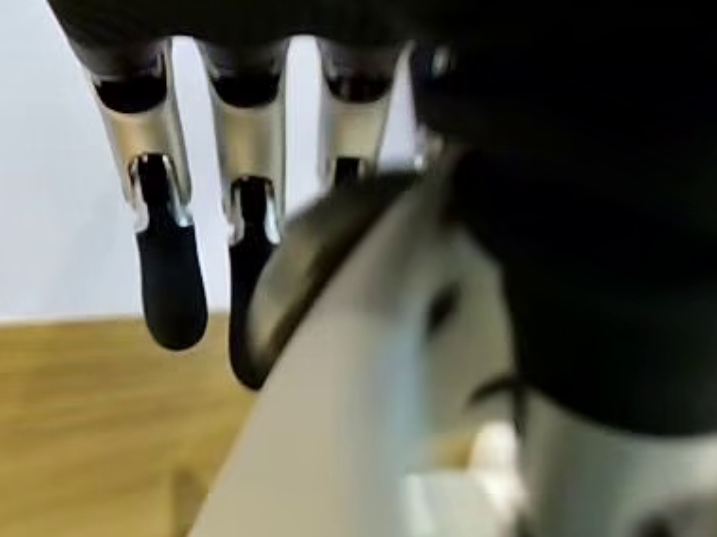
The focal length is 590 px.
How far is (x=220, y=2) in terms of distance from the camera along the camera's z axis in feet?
0.206

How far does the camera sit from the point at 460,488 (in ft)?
0.225

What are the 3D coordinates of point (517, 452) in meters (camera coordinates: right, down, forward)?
(0.017, 0.020, 0.062)

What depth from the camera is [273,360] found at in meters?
0.079

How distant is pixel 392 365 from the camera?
2.60 inches

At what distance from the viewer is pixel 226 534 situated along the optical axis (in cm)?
6.8

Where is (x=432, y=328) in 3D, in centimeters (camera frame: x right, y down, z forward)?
(0.9, 0.7, 6.9)

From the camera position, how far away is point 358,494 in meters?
0.063

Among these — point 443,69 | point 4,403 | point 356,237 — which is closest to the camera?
point 443,69

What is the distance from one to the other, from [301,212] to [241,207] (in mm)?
71

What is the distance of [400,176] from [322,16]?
2.1 cm

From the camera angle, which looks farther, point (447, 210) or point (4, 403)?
point (4, 403)

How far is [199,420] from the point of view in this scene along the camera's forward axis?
0.128 m

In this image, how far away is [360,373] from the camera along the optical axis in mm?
66

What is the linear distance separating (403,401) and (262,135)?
89 mm

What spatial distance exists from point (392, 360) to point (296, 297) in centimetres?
1.9

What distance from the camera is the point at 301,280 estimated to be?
79mm

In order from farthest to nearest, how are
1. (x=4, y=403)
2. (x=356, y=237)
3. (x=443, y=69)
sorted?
(x=4, y=403), (x=356, y=237), (x=443, y=69)

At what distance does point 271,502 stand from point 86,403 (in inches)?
2.67

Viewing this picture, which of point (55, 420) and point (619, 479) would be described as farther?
point (55, 420)

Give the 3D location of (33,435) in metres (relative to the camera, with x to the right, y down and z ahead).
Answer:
(-0.061, 0.032, 0.108)

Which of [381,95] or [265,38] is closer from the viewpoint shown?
[265,38]
